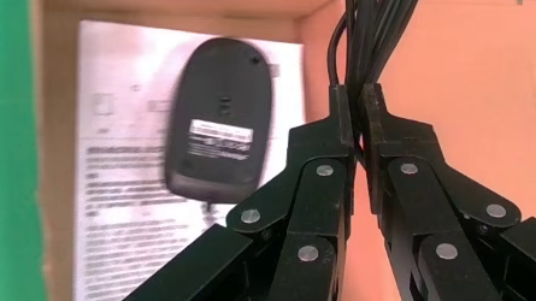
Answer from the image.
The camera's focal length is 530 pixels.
Q: With respect to the picture, does the box at (478,78) head down or up to reach the black mouse?
A: Down.
Q: Is the black mouse wider than 4.6 in in width? Answer yes or no.
A: No.
Q: Taking the black mouse as the fixed target, in which direction, right or left, must the box at (478,78) travel within the frame?
A: Left.
